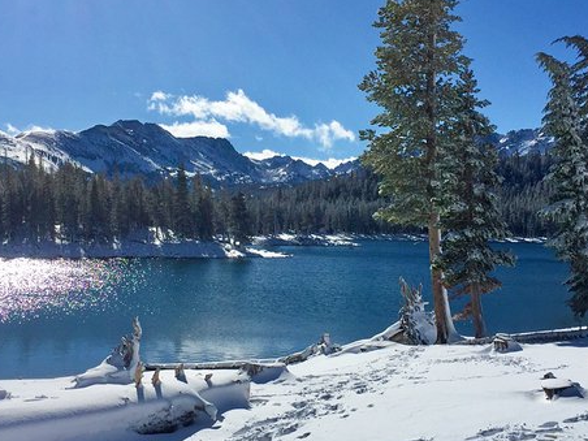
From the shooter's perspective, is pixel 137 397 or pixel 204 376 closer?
pixel 137 397

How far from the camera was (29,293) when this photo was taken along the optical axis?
53.1 m

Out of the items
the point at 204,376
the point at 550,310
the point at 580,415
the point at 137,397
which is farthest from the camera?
the point at 550,310

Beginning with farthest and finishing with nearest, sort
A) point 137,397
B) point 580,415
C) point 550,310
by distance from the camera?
point 550,310 > point 137,397 > point 580,415

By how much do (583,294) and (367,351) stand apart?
40.1 feet

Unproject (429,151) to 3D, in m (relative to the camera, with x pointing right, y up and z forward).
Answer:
(5.26, 2.66, 21.40)

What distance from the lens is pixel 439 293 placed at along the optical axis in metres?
21.8

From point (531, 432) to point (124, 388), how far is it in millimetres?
7664

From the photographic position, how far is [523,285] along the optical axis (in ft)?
214

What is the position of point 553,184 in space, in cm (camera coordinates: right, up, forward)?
(1146, 160, 2443)

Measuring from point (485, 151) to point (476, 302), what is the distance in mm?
6302

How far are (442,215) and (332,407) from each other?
11.8m

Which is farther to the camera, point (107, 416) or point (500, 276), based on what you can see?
point (500, 276)

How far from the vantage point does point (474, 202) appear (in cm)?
2263

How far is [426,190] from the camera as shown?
2104cm

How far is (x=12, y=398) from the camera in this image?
12958mm

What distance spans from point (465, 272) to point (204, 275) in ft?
183

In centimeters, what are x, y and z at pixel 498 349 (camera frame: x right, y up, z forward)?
(610, -384, 1639)

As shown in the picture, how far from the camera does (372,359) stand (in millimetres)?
17933

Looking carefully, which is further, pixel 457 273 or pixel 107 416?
pixel 457 273

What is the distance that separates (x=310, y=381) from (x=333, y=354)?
5.44m

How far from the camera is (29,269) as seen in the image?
76.1m

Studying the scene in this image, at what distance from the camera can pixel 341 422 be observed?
33.8 ft
